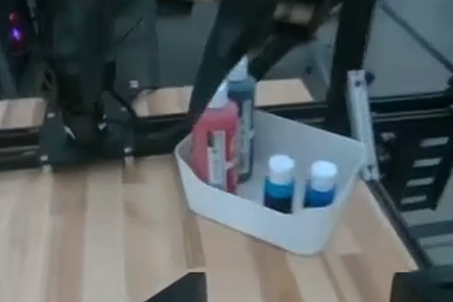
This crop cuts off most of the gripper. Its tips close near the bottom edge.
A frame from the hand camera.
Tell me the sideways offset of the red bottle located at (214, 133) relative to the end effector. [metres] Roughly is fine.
It's 0.07 m left.

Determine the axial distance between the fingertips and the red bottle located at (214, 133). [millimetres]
383 mm forward.

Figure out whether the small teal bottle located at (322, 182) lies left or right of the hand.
Confirmed: right.

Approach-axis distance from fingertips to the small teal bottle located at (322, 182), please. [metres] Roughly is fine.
0.36 m along the approach axis.

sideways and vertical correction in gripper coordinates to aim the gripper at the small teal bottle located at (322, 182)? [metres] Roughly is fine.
Shift 0.05 m right and 0.08 m down.

